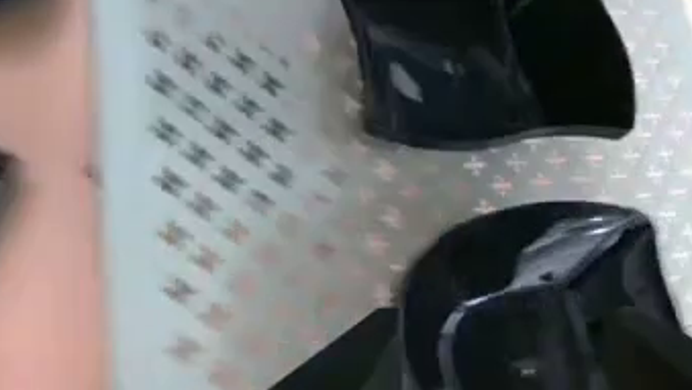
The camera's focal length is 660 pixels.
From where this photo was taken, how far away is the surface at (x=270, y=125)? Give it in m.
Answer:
~0.207 m
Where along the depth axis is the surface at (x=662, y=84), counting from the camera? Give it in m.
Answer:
~0.242 m
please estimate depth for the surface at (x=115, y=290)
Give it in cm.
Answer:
~18.3 cm
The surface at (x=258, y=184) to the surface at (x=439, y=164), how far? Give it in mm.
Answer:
~57 mm
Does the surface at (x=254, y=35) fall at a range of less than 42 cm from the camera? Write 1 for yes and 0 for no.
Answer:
1
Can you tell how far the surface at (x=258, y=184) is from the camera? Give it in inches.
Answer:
~7.9 in
